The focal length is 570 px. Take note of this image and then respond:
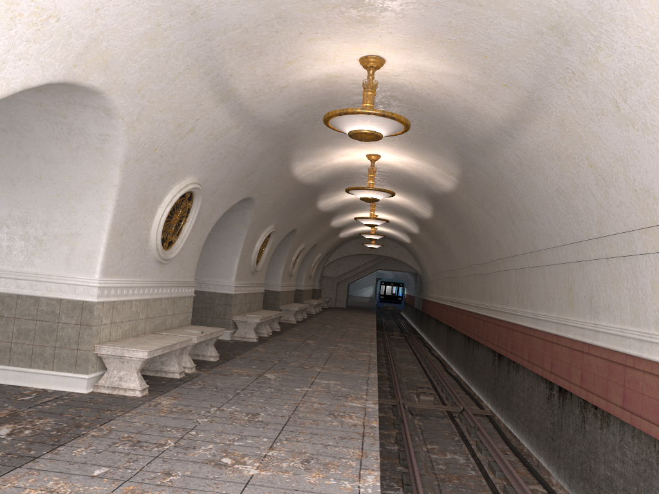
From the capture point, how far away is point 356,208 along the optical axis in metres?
19.0

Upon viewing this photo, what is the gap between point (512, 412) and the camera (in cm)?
1050

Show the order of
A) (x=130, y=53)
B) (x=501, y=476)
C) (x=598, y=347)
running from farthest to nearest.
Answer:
(x=501, y=476), (x=598, y=347), (x=130, y=53)

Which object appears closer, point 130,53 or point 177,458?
point 177,458

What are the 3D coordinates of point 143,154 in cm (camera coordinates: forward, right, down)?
(614, -201, -100)

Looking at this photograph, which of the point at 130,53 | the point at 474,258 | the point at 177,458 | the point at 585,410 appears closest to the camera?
the point at 177,458

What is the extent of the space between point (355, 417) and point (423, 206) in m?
10.1

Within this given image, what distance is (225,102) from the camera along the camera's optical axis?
670 centimetres

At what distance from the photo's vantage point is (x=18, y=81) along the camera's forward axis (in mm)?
3990

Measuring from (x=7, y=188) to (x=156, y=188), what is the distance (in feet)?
5.17

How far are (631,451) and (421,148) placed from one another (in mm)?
5880

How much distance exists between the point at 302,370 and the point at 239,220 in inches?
158

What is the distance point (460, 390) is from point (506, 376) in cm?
348

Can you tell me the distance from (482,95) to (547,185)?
1511 mm

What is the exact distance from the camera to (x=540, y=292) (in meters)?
8.90

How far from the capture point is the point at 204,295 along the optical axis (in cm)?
1218

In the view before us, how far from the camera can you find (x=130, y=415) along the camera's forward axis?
535 cm

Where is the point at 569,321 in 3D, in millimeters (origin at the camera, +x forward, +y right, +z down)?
(7512, 3164, 987)

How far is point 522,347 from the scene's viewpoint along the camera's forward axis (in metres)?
9.82

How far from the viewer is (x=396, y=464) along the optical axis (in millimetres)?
7930

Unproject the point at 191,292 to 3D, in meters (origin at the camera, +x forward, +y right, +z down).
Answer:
(9.32, -2.25, 0.74)

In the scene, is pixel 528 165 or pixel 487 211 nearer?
pixel 528 165

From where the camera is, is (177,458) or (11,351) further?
(11,351)
